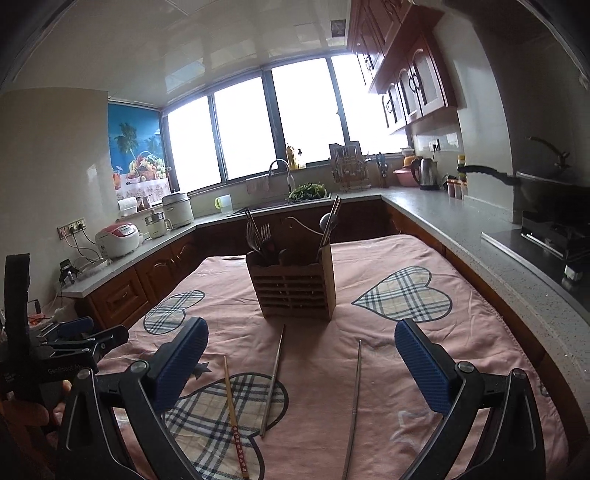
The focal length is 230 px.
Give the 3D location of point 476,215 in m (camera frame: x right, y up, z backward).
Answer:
(0.621, 0.132, -0.612)

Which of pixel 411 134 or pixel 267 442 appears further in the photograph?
pixel 411 134

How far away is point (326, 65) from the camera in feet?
5.478

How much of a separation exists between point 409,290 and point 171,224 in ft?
5.870

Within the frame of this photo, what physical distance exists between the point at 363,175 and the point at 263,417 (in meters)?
1.747

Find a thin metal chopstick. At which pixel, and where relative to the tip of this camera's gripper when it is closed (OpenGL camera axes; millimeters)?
(273, 380), offset (-37, -139, -145)

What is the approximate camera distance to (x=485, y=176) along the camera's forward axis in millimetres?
621

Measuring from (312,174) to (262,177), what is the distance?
1.488 ft

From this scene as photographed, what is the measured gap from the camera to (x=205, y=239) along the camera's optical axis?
1.729 meters

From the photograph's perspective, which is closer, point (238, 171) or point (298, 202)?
point (298, 202)

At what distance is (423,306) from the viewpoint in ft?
1.147

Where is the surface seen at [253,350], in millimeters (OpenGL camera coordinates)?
(-76, -160, -343)

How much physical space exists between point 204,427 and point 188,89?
2767mm

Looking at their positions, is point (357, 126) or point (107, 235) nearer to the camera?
point (107, 235)

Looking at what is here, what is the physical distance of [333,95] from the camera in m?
1.797

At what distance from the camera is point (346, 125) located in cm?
185.9

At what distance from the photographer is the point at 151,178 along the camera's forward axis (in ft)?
6.139

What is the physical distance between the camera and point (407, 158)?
1.535m
